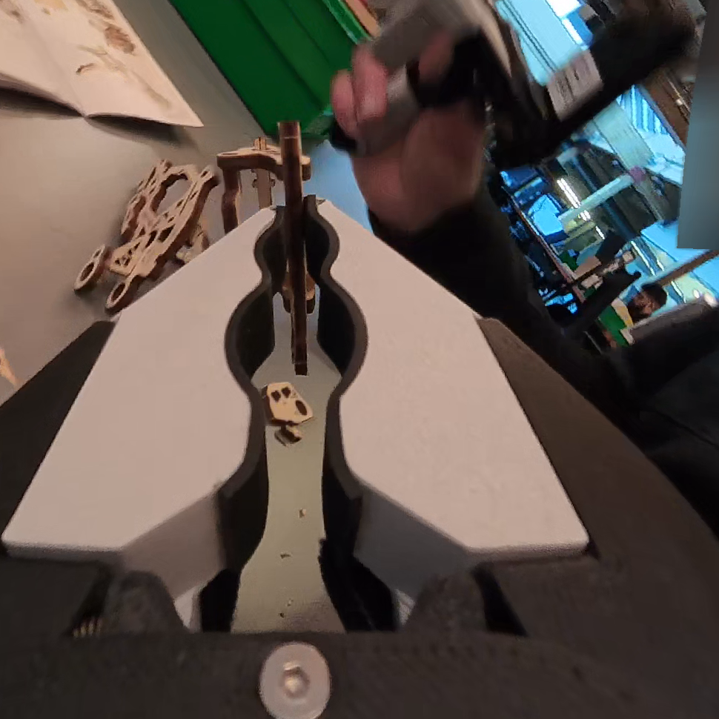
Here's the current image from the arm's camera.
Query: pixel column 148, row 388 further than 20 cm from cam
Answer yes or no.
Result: no
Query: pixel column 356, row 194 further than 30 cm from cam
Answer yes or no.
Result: yes
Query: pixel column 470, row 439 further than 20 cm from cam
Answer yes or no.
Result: no
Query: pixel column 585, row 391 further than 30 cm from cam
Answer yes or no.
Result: yes
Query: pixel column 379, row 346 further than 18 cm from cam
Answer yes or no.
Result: no
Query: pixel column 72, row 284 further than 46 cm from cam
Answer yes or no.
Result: no
